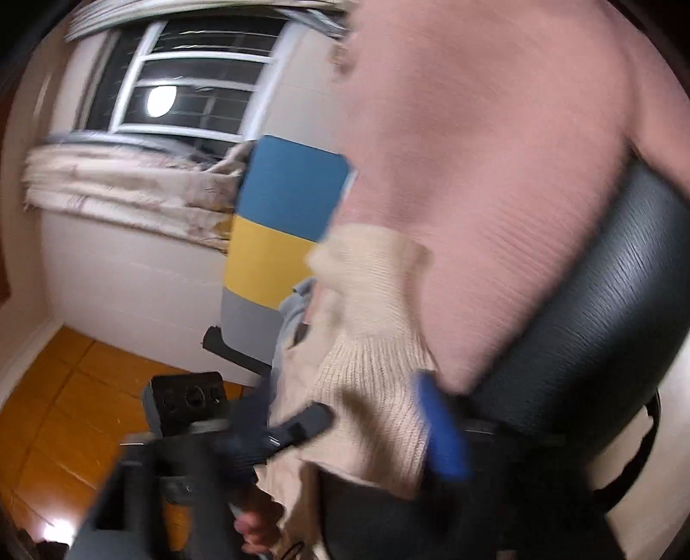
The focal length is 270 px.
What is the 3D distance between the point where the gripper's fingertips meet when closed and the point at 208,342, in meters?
1.633

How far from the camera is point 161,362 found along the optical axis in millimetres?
1665

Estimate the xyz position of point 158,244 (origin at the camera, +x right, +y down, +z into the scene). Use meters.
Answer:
(-1.101, -0.340, 1.255)

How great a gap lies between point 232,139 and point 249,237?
0.600 meters

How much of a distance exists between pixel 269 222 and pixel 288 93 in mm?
717

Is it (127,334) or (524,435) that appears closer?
(524,435)

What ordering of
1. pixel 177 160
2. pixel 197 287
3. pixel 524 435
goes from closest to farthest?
1. pixel 524 435
2. pixel 177 160
3. pixel 197 287

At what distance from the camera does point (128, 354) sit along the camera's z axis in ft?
5.044

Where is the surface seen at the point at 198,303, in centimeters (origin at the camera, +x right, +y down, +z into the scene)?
(-92.1, 1.2, 149.2)

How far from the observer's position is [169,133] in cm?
101.1

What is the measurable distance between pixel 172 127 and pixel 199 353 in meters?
1.509

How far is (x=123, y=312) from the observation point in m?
1.412

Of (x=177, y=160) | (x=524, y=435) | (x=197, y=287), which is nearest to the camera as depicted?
(x=524, y=435)

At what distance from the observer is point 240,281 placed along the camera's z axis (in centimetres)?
121.2

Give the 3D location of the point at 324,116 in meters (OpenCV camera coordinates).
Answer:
(-0.100, -0.925, 1.092)

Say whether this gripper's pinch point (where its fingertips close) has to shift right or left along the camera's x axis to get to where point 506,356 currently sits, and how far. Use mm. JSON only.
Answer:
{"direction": "right", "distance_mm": 65}

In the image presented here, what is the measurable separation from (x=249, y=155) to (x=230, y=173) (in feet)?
0.379

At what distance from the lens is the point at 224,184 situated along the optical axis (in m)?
1.005

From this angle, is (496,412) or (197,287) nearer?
(496,412)

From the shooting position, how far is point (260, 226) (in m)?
1.083

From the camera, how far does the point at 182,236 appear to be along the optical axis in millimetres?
1178

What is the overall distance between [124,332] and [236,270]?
4.063 feet

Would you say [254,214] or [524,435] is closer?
[524,435]

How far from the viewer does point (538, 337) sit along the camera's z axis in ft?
0.258

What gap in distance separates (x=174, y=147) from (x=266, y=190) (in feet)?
2.071

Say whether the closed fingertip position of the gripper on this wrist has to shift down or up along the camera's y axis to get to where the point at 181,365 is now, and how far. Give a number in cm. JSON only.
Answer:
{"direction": "down", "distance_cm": 45.2}

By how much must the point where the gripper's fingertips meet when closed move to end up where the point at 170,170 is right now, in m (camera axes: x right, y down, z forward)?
(-0.776, -0.619, 0.756)
